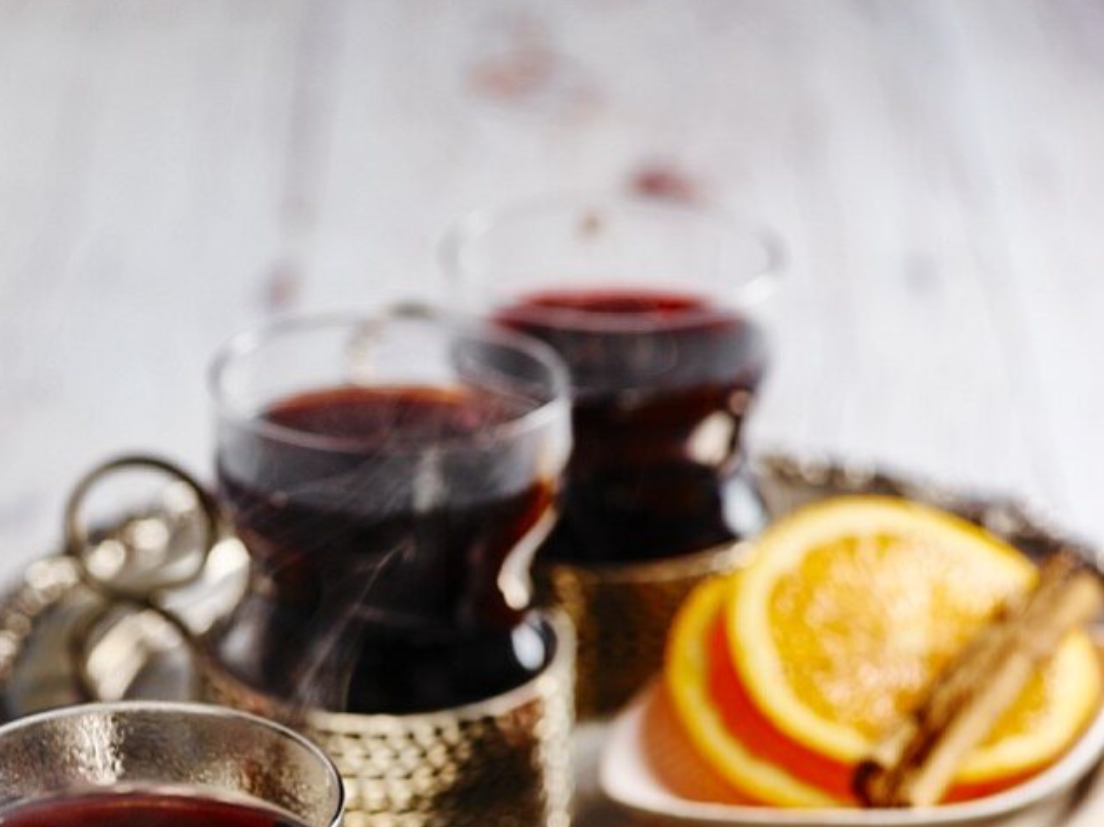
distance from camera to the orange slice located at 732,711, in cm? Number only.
78.9

